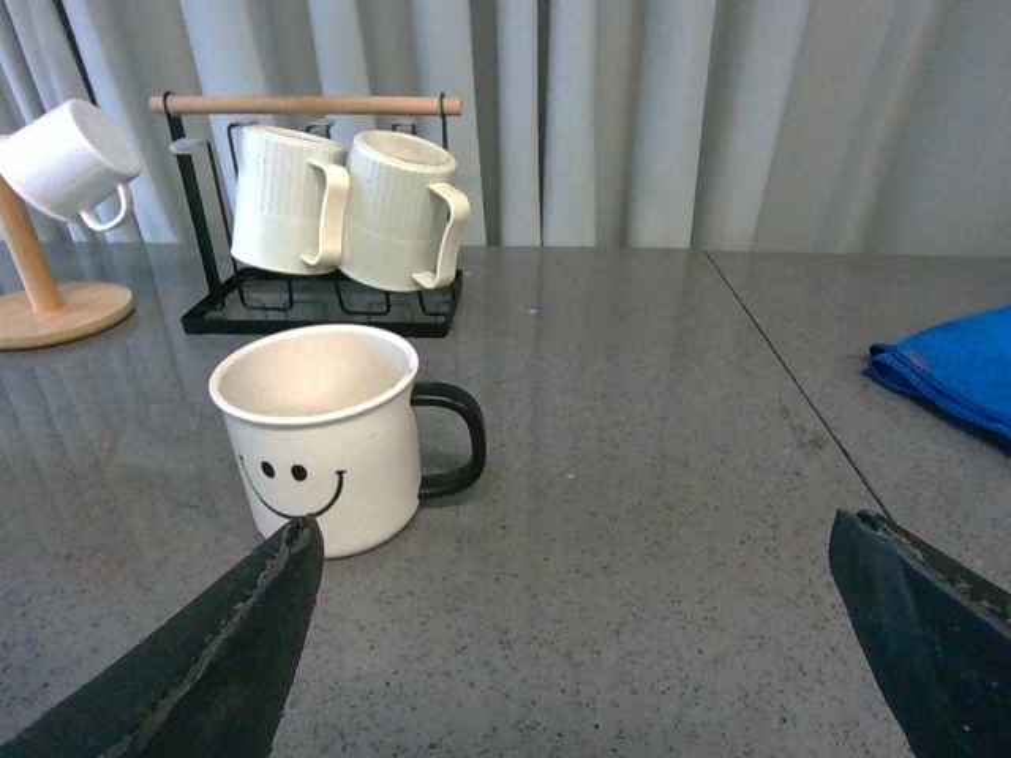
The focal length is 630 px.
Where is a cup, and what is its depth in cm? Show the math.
Position in the image: (327, 435)
Edges: (240, 471), (462, 391)
Size in the image = √((462 − 240)² + (471 − 391)²) = 236 px
True size ≈ 10.6 cm
Depth = focal length × true size ÷ size in the image = 630 × 10.6 ÷ 236 = 28.3 cm
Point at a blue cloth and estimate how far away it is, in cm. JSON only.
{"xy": [956, 368], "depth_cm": 41.6}
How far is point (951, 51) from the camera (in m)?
0.643
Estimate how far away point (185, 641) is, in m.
0.070
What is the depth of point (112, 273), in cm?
64.7
